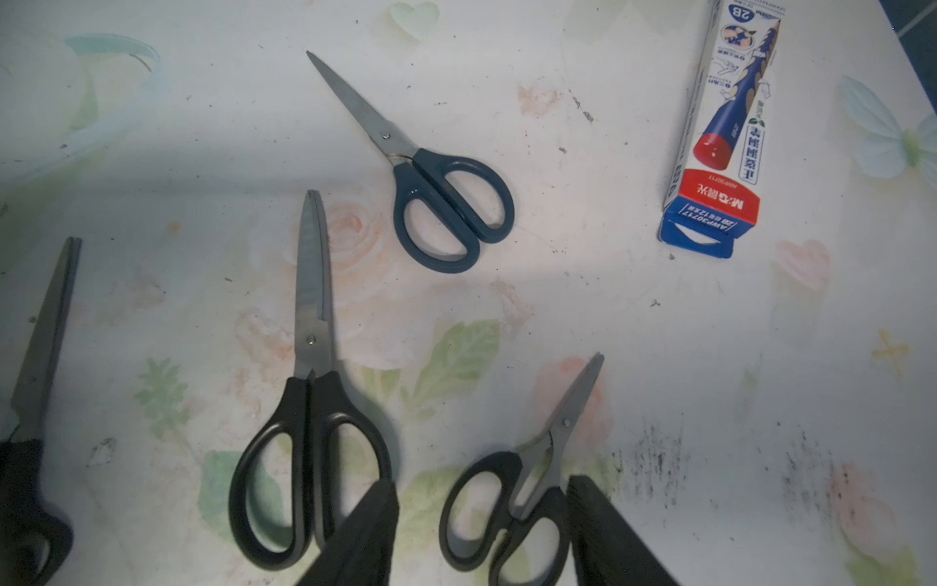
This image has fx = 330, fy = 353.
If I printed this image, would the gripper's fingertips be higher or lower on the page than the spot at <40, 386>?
Lower.

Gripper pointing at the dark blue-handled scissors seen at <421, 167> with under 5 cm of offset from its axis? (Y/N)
N.

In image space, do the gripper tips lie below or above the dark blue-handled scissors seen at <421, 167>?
Below.

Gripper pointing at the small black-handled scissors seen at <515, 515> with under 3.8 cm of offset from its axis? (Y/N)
N.

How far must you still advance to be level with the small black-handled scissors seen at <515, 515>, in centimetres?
3.3

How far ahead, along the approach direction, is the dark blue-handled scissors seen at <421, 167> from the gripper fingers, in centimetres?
14.1

